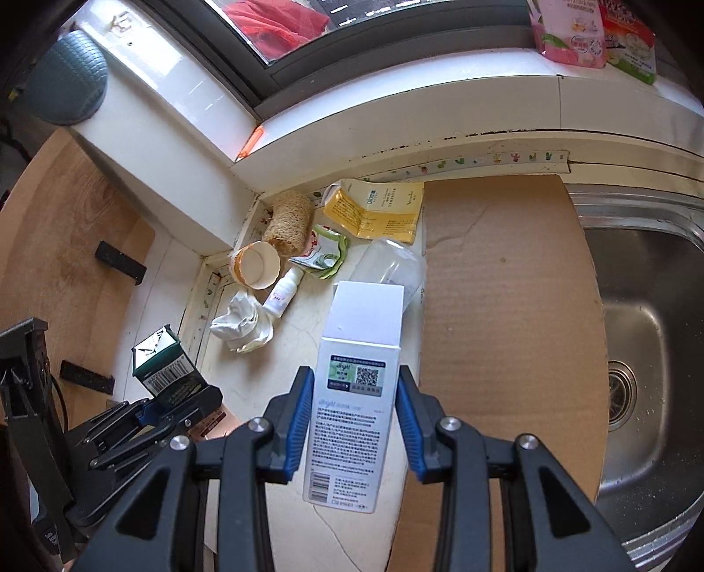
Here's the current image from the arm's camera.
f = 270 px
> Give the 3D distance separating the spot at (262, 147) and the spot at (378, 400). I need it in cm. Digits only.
34.3
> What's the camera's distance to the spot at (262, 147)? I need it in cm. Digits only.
30.4
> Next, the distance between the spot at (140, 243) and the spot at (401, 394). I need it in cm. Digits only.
36.6
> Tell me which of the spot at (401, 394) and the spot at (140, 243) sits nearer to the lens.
spot at (401, 394)
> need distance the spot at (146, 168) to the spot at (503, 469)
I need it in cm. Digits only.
40.0
